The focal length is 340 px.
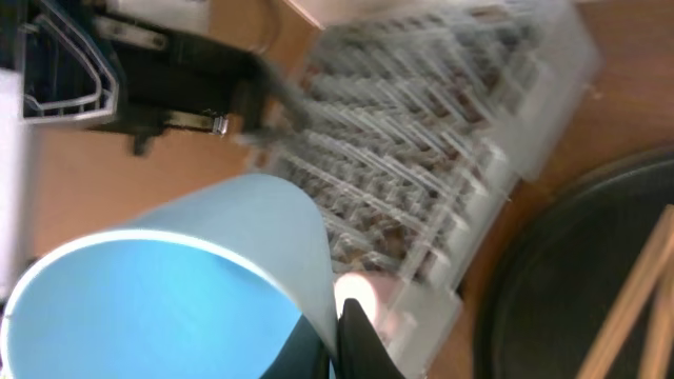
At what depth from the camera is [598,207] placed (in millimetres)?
314

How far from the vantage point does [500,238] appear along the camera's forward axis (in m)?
0.371

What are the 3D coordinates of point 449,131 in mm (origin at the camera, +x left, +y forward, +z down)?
(-157, 465, -78)

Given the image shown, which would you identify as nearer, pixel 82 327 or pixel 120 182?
pixel 82 327

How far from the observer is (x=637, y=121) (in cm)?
32.1

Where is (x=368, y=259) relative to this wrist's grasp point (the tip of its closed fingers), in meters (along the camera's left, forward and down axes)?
(-0.049, 0.397, 0.067)

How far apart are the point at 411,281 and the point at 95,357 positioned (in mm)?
278

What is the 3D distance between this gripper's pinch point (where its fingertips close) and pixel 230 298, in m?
0.043

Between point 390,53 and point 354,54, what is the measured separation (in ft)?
0.331

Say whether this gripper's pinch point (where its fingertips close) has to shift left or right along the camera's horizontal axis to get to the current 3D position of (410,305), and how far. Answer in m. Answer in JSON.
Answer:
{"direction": "right", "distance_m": 0.075}

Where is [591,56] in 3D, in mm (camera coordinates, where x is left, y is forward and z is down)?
(-277, 364, -142)

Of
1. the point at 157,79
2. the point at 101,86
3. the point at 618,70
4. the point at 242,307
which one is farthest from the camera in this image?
the point at 618,70

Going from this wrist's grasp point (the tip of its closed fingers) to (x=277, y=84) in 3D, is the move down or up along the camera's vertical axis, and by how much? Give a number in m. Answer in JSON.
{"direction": "up", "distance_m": 0.104}

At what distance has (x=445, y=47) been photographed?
1.652 ft

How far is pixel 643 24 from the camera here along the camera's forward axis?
13.70 inches

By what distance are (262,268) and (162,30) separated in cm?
20.9

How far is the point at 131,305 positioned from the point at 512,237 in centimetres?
36.4

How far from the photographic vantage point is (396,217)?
0.479 m

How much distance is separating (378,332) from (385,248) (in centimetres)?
16.2

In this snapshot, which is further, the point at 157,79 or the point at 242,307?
the point at 157,79

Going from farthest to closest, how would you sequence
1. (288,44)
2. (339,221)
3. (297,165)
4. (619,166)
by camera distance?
1. (288,44)
2. (297,165)
3. (339,221)
4. (619,166)

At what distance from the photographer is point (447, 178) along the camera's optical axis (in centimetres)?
43.9

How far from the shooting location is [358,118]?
2.004 feet

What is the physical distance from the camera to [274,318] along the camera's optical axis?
0.121 meters

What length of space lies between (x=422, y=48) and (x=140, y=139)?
452mm

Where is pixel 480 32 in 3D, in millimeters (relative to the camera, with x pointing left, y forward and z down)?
(-192, 444, -205)

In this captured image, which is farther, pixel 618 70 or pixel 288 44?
pixel 288 44
